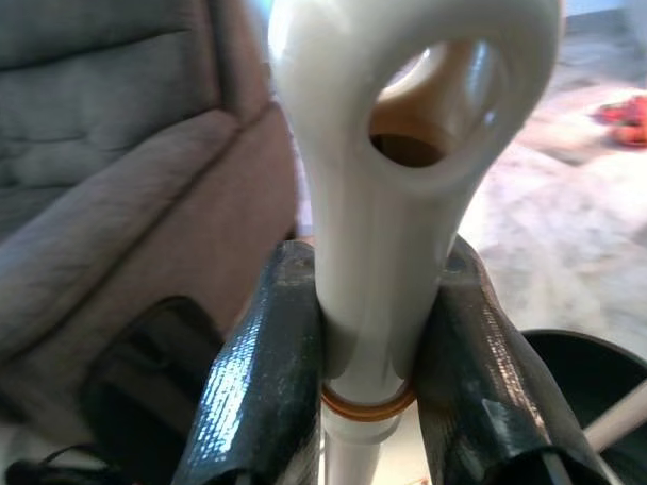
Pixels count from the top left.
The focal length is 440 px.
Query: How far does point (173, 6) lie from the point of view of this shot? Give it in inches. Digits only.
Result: 35.5
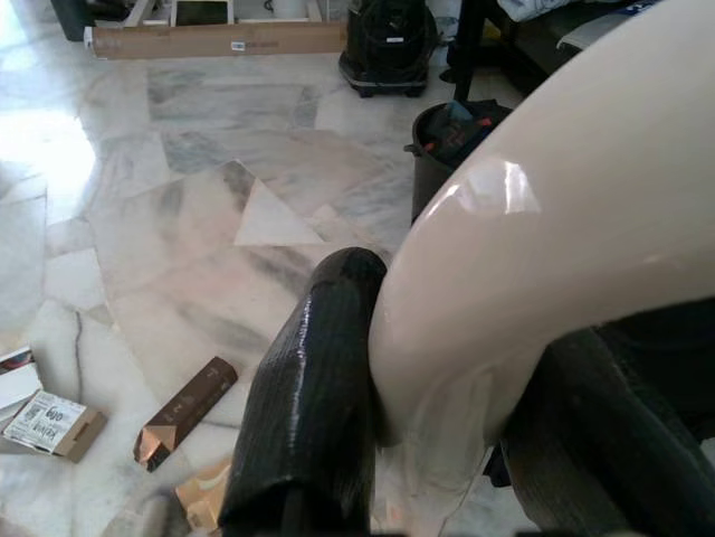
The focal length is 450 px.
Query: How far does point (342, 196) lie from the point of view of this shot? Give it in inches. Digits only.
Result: 45.9
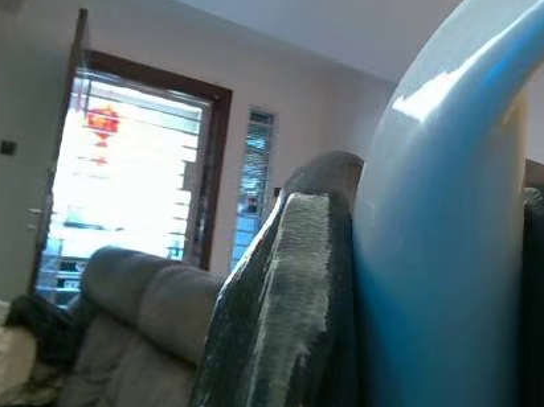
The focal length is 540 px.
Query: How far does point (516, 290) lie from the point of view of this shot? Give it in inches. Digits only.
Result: 2.5
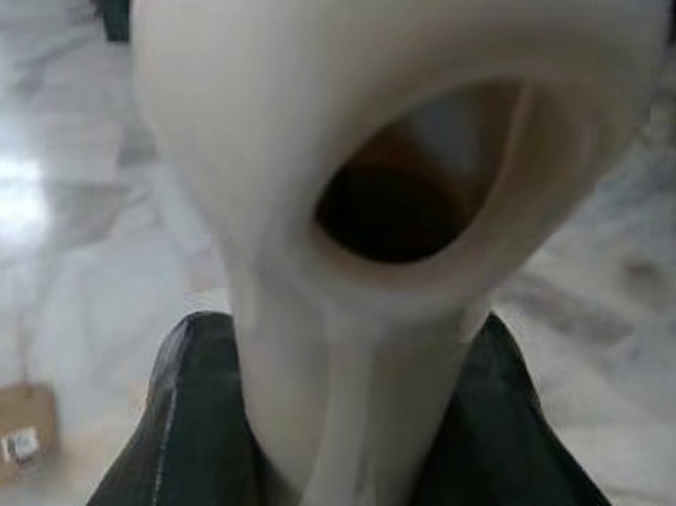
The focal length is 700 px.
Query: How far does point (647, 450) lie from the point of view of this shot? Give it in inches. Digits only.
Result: 36.1
